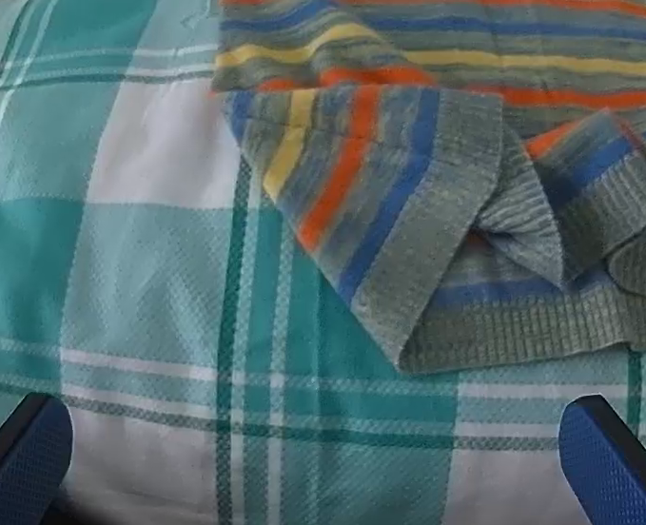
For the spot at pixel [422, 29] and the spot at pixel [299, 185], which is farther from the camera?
The spot at pixel [422, 29].
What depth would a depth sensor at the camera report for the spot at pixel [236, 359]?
241 mm.
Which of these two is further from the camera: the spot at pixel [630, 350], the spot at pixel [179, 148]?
The spot at pixel [179, 148].
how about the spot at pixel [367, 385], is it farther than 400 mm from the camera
No.
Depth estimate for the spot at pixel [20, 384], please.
239 mm.
